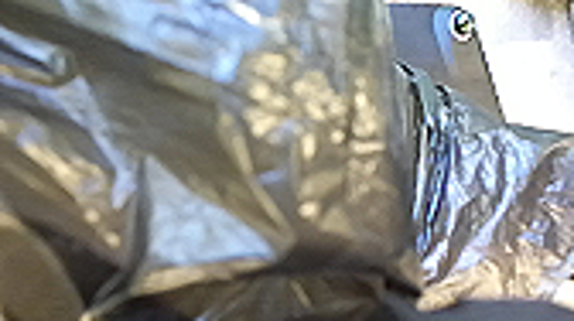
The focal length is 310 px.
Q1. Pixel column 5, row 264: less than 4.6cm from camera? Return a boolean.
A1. False

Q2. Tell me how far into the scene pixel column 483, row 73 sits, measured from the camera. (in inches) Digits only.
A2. 22.9

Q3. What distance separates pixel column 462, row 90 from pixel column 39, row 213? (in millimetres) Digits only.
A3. 619

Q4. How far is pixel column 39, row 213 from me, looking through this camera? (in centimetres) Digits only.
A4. 9.9

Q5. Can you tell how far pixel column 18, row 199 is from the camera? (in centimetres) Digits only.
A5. 9.7

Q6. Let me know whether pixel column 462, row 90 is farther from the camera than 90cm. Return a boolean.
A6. False

